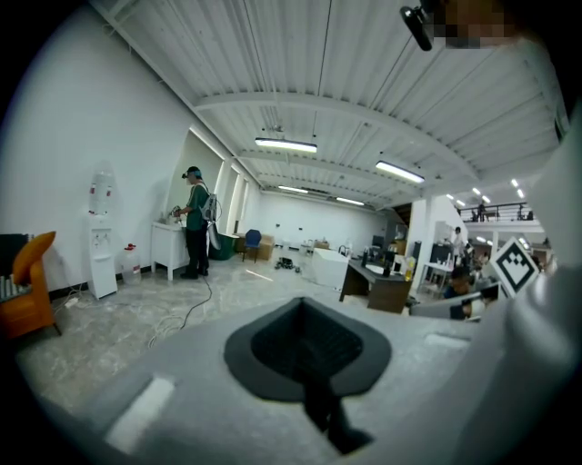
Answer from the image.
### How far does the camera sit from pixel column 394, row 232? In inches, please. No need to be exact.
About 171 inches.

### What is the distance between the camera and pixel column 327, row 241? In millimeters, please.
About 4460 millimeters from the camera.

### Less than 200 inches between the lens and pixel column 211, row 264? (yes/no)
yes

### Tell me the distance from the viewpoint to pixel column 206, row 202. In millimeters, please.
Close to 1752 millimeters.

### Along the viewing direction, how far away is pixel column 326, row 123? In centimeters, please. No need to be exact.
Depth: 192 centimeters.

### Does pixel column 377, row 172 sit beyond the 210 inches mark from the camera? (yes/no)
no

